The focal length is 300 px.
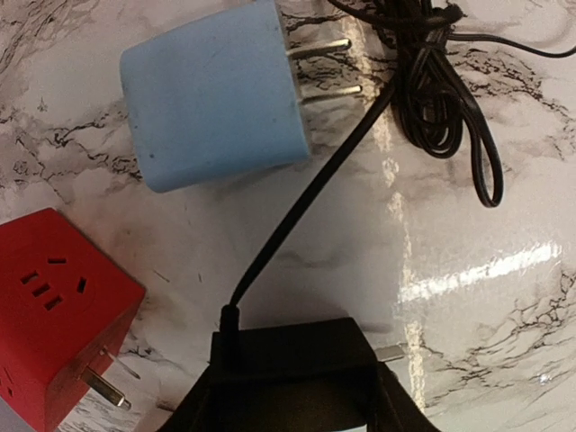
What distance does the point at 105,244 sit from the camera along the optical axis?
108 millimetres

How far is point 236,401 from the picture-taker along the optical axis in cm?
7.5

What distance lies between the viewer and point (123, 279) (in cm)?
10.5

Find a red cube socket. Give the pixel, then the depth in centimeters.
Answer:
(54, 315), 7.1 centimeters

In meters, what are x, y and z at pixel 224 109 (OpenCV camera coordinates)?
(-0.015, -0.025, 0.063)

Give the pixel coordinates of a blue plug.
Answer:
[211,94]

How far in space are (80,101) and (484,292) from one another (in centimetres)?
17.0

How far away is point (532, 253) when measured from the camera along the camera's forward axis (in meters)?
0.088

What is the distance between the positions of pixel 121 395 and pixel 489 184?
0.143m

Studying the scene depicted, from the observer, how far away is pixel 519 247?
0.291ft

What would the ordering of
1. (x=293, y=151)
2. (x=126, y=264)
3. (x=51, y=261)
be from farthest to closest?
(x=126, y=264) → (x=51, y=261) → (x=293, y=151)

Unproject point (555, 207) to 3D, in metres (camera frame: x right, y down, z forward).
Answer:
(0.096, -0.005, 0.083)

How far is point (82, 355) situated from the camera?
7.3 cm

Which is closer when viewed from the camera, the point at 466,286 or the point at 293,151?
the point at 293,151

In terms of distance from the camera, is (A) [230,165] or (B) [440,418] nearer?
(A) [230,165]

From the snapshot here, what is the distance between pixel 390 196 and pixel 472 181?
29 millimetres

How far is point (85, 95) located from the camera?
0.092 m

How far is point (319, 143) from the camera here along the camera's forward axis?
0.290 feet

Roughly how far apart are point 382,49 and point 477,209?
59 mm
